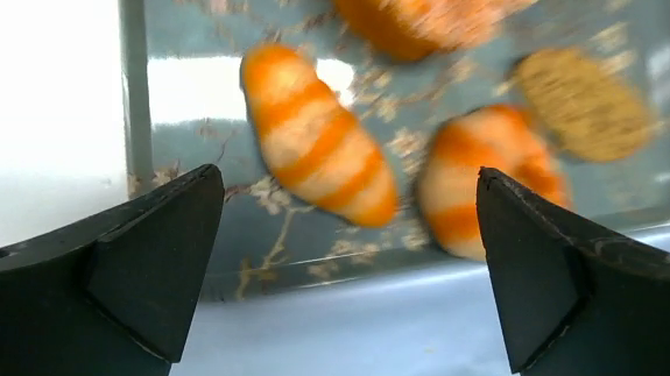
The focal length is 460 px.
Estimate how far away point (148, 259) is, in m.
0.101
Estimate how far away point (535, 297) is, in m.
0.097
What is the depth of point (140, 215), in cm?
9.9
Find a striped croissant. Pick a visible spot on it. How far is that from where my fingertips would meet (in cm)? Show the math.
Where the fingertips would meet: pixel (347, 177), depth ≈ 14.9 cm
Striped croissant: pixel (317, 139), depth ≈ 25.5 cm
Ahead = object depth − fingertip depth = 25.5 − 14.9 = 10.6 cm
Right of the fingertips ≈ -2.0 cm
Down from the fingertips ≈ -0.9 cm
Total distance = √(ahead² + right² + down²) = √(10.6² + (-2.0)² + (-0.9)²) = 10.8 cm
